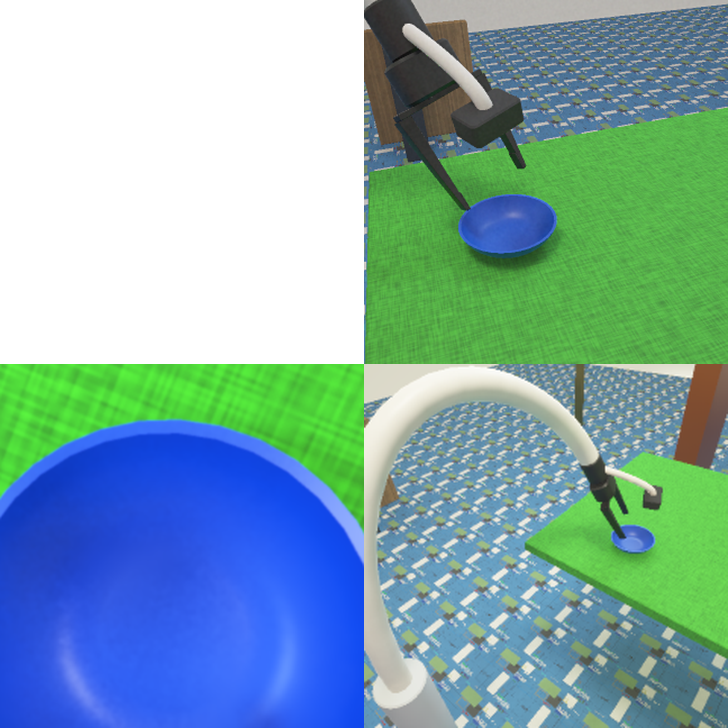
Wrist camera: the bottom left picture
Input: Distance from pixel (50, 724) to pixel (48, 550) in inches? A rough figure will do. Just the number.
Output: 2
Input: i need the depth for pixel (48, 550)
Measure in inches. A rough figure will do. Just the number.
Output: 6
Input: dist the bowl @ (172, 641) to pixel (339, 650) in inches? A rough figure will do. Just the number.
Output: 2
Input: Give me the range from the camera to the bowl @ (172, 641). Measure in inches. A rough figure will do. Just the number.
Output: 6
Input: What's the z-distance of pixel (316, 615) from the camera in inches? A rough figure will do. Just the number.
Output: 5
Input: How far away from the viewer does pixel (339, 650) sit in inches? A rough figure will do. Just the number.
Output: 5
